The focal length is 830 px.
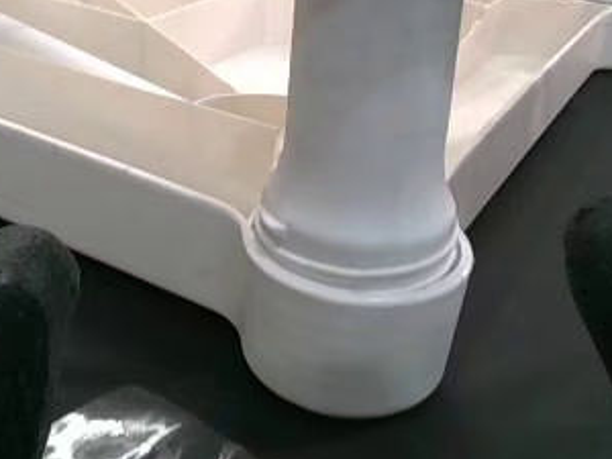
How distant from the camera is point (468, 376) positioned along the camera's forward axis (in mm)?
219

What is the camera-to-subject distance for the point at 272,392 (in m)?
0.207

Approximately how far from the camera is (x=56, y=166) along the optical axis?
0.235 m

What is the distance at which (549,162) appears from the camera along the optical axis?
1.181 ft

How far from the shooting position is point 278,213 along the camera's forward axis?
0.197m

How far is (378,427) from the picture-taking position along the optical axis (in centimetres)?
19.9

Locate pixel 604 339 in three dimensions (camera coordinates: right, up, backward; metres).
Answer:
(0.033, -0.012, -0.095)

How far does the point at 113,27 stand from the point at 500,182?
173mm

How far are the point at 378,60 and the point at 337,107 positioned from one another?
15 millimetres

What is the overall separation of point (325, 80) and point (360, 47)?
0.012m

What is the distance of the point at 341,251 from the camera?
190 millimetres

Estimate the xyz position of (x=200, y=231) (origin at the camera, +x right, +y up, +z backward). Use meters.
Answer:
(-0.027, 0.000, -0.216)

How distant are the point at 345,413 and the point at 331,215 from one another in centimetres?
4.7

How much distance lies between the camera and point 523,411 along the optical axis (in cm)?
20.8

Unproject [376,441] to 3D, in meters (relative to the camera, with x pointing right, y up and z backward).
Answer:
(0.016, -0.048, -0.194)

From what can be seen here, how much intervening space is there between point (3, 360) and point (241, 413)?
12.6 cm

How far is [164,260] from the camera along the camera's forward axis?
229mm

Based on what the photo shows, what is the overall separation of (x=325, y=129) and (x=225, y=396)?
0.070 metres
